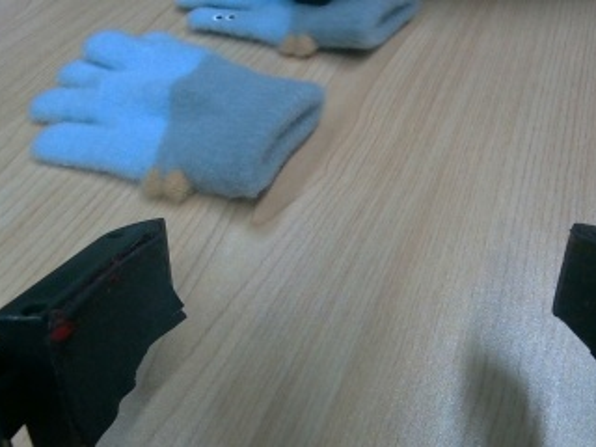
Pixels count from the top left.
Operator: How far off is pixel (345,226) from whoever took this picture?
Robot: 137 millimetres.
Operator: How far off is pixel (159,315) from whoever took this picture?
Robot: 88 millimetres.
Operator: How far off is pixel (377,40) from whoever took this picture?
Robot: 190 millimetres.
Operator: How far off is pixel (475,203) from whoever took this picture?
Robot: 137 millimetres.
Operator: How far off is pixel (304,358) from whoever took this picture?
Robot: 112 millimetres.
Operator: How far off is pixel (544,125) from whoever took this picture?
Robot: 156 millimetres.
